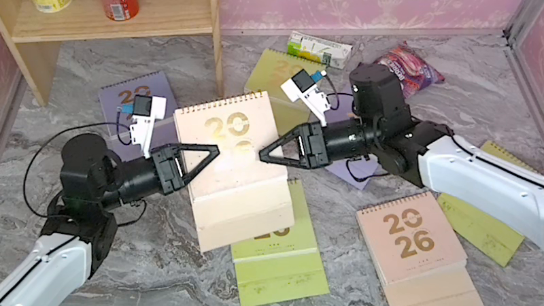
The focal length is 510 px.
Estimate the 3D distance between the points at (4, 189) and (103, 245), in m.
0.437
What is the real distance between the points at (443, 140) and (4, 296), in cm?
52.2
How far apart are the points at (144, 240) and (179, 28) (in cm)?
39.2
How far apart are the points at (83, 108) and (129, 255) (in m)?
0.351
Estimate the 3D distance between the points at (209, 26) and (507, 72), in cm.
71.0
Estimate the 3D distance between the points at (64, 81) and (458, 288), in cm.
89.4
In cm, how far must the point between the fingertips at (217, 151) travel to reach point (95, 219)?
20.1
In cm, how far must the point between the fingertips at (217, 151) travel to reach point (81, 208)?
21.0
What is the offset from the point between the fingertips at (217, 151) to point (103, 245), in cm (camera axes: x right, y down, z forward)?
-13.8, 10.3, -12.0
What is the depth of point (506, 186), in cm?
53.3
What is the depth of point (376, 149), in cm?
68.8
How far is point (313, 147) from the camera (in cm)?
71.4
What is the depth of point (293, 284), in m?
0.852
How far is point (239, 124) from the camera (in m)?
0.774
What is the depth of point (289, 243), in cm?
88.9
